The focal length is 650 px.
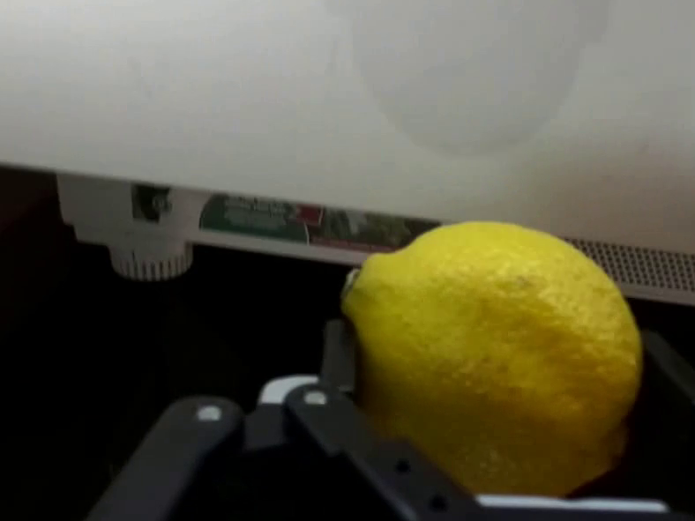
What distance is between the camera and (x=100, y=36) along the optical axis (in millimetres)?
212

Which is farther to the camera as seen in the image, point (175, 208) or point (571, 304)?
point (175, 208)

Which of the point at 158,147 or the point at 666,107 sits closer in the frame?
the point at 666,107

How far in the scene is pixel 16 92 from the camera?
0.224 meters

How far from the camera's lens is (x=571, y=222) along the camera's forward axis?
221 mm

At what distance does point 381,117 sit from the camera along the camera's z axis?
213 mm

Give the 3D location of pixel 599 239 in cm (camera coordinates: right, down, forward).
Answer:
(8.8, -0.7, 22.3)

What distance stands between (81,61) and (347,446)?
0.173m

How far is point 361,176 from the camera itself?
0.730 ft

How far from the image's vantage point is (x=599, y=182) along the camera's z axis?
8.41 inches

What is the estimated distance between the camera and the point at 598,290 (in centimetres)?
13.8

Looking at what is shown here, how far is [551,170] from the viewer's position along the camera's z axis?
0.214m

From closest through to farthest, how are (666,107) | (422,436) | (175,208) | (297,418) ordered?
(297,418), (422,436), (666,107), (175,208)

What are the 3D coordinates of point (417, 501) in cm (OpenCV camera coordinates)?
(0.9, 3.2, 8.5)

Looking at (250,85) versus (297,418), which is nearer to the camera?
(297,418)

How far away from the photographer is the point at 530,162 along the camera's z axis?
0.213 metres

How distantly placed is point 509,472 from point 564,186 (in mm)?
113

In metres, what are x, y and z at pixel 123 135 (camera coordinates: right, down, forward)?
(-0.076, -0.042, 0.226)

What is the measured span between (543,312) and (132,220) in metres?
0.359

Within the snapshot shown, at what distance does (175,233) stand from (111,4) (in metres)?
0.242

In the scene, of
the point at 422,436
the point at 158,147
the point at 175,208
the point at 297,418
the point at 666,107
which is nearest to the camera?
the point at 297,418

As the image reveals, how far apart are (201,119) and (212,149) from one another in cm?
1.1

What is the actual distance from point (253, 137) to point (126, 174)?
0.049 metres
